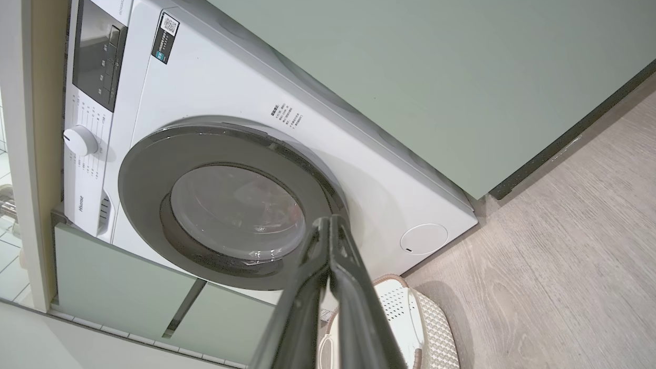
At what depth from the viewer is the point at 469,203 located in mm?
597

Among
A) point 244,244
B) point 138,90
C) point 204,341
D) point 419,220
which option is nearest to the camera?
point 138,90

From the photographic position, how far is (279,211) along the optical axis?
0.603m

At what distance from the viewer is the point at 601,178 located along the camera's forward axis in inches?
17.53

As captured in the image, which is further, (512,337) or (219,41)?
(512,337)

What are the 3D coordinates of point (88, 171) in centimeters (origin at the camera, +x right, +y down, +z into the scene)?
(-51.0, -2.9, 52.8)

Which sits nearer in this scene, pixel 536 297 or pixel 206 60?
pixel 206 60

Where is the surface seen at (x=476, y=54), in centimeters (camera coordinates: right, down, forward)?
(22.5, -19.6, 38.0)

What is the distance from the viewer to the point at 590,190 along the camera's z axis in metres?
0.452

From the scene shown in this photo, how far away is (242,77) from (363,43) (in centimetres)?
18.8

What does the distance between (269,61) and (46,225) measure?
0.710 metres

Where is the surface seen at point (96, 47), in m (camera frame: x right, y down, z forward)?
(-0.373, -0.221, 0.392)

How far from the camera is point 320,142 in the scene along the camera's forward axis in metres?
0.456

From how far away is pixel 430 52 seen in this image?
1.239ft

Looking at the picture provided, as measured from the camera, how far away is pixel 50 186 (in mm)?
556

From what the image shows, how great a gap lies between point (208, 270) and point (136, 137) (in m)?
0.356

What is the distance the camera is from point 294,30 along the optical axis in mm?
360

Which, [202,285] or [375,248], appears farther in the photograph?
[202,285]

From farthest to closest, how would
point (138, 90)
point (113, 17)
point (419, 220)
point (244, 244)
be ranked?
point (244, 244) > point (419, 220) > point (138, 90) > point (113, 17)

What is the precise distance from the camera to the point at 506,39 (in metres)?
0.368

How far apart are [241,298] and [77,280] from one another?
48.2 cm

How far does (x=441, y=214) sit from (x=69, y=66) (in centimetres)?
76.2

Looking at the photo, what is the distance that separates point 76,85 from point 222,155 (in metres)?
0.286
